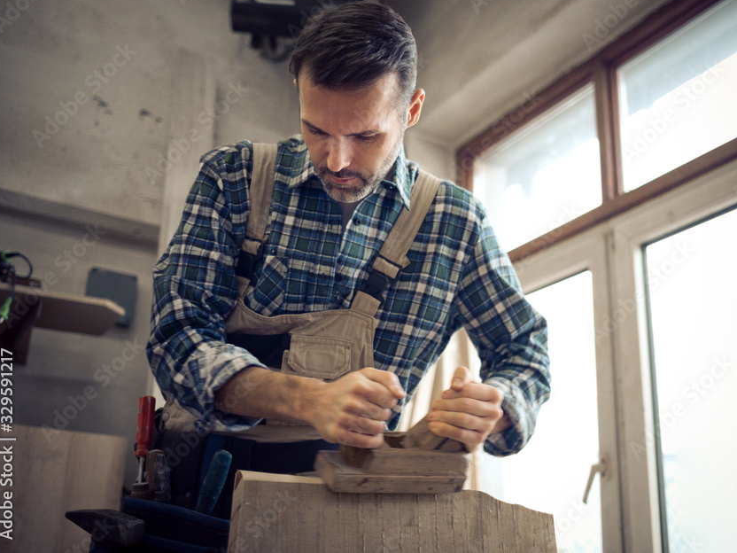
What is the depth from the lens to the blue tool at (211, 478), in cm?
103.3
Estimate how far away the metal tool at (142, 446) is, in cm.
122.5
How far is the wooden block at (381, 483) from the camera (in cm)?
87.3
